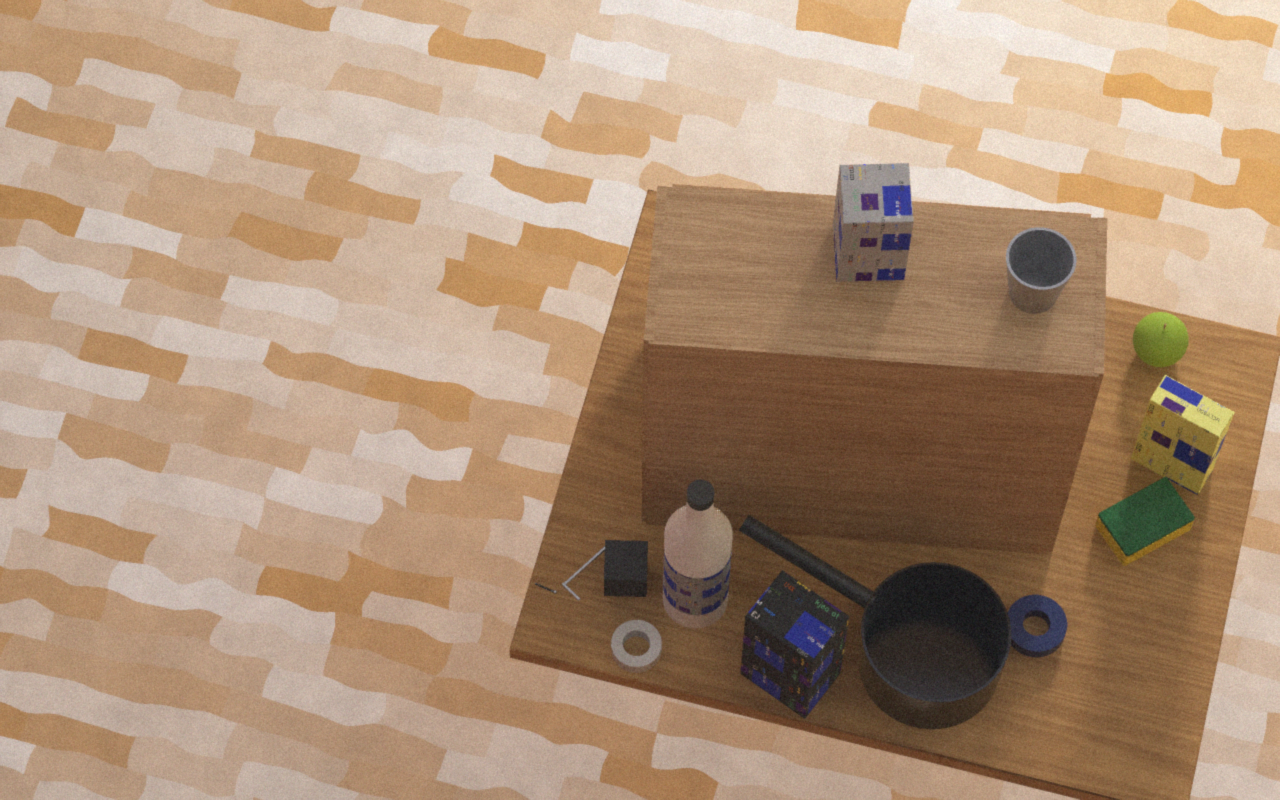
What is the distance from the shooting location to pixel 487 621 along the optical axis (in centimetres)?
462.6

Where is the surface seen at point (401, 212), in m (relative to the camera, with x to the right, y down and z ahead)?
(-0.345, -0.272, 4.902)

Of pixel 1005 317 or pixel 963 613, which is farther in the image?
pixel 963 613

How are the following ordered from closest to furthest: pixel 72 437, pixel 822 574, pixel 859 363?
pixel 859 363 → pixel 822 574 → pixel 72 437

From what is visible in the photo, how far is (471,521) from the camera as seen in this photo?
4.690 metres

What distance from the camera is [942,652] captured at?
3.906m

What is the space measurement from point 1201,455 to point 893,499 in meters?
0.367

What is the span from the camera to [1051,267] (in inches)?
140.51

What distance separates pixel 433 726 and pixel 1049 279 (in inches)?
52.54

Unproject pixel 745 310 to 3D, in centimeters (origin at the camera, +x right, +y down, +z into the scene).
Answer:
(11.1, -9.4, 357.0)

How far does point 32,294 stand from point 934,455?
5.366 feet

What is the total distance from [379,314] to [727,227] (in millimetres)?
1304

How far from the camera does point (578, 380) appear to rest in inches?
188.40

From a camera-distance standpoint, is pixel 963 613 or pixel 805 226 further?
pixel 963 613

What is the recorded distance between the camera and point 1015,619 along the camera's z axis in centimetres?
390.8

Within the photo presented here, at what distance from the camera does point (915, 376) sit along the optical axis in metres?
3.572

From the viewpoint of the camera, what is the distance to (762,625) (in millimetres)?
3733

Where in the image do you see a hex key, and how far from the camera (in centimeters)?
(579, 571), 394.9 centimeters
